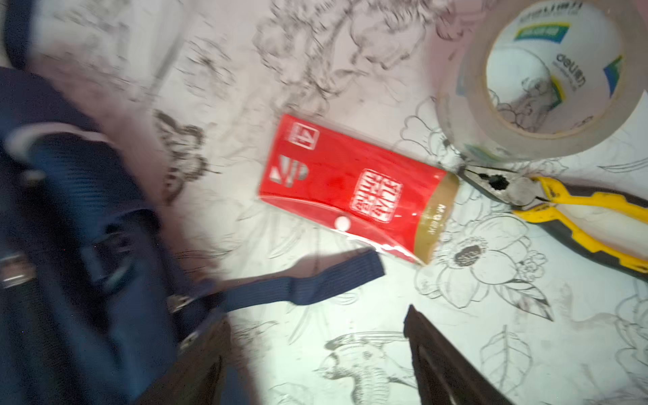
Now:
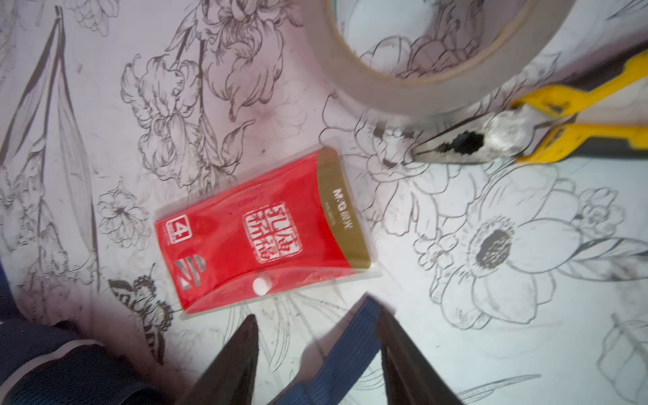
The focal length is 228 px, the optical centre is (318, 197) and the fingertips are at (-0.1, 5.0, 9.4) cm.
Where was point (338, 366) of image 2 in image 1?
[329, 279]
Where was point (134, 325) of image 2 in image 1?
[160, 161]
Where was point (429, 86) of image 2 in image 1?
[514, 133]
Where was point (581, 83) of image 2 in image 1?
[570, 188]
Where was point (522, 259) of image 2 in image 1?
[479, 270]
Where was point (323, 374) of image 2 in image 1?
[315, 279]
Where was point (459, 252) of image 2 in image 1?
[448, 246]
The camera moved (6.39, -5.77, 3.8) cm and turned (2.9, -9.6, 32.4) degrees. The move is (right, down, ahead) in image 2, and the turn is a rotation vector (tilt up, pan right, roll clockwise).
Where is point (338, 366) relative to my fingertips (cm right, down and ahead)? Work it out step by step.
Match in image 1: (329, 279)
Lens distortion: small
Corrected for the turn = (329, 279) rotated by (-2.9, 9.6, -32.4) degrees = (415, 264)
Parallax in y = 264 - 366 = -102 px
Pixels from centre = 264 - 197 = 67 px
Depth = (focal length * move down - pixels from centre * move ahead) / parallax = (228 * (-5.77) - 67 * 3.8) / (-102) = (-1315.56 - 254.6) / (-102) = -1570.16 / (-102) = 15.4 cm
Right of the camera: about 1.4 cm
Down from the camera: about 10.7 cm
Offset = (right, down, depth) - fingertips = (1.4, 10.7, 15.4) - (-0.1, 5.0, 9.4) = (1.5, 5.7, 6.0) cm
Between the fingers? no
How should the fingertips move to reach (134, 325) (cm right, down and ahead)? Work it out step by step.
Match in image 1: (160, 161)
Lens distortion: small
Corrected for the turn = (160, 161) rotated by (-2.9, 9.6, -32.4) degrees = (217, 247)
Parallax in x = 217 - 134 = 83 px
Pixels from centre = 217 - 318 = -101 px
Depth = (focal length * move right - pixels from centre * move ahead) / parallax = (228 * 6.39 - (-101) * 3.8) / 83 = (1456.92 - (-383.8)) / 83 = 1840.72 / 83 = 22.2 cm
Right of the camera: about -17.8 cm
Down from the camera: about 11.8 cm
Offset = (right, down, depth) - fingertips = (-17.8, 11.8, 22.2) - (-0.1, 5.0, 9.4) = (-17.7, 6.8, 12.8) cm
Between the fingers? no
